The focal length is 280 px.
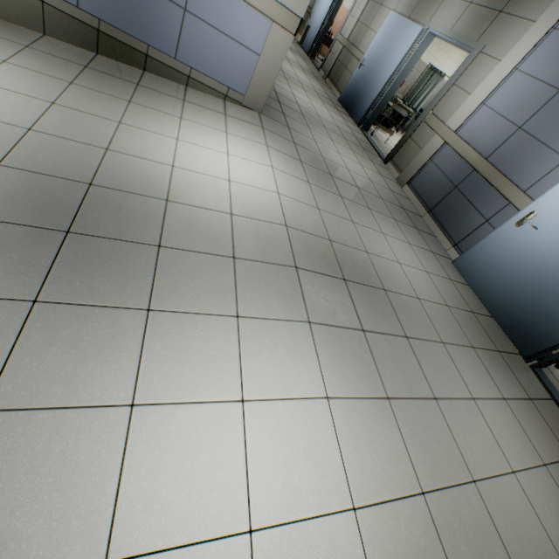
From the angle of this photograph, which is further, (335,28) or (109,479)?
(335,28)

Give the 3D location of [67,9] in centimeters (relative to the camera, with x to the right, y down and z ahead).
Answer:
(-227, -289, 299)

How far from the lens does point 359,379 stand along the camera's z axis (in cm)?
182

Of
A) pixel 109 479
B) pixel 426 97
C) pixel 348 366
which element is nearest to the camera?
pixel 109 479

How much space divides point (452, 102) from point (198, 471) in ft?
20.2

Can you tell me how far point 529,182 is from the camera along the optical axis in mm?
3533

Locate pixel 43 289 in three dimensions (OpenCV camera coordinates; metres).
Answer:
(-1.19, 0.05, 1.41)

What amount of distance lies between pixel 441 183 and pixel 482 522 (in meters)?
4.50

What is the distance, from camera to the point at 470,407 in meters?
2.20

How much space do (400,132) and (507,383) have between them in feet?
32.8

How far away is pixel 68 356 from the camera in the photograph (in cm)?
126

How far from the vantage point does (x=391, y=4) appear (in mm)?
6746

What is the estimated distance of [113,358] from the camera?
52.2 inches

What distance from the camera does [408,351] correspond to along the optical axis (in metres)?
2.26

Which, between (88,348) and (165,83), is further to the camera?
(165,83)

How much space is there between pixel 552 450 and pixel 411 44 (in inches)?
281

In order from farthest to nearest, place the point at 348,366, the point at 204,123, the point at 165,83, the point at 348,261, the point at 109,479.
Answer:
the point at 165,83, the point at 204,123, the point at 348,261, the point at 348,366, the point at 109,479

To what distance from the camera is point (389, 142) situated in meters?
7.75

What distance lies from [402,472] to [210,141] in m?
3.26

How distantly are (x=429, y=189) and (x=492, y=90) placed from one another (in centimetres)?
153

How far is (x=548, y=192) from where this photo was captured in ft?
10.4

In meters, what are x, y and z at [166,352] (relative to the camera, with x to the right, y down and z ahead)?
(-0.58, 0.37, 1.44)

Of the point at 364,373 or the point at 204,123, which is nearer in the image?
the point at 364,373
